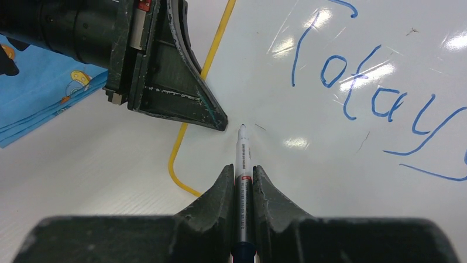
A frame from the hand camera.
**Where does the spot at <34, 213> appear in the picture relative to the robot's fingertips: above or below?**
Below

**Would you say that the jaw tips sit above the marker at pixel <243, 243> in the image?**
Yes

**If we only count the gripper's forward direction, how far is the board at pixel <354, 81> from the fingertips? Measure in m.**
0.084

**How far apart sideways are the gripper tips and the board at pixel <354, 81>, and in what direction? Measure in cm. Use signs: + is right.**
8.8

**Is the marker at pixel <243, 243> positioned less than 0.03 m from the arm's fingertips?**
No

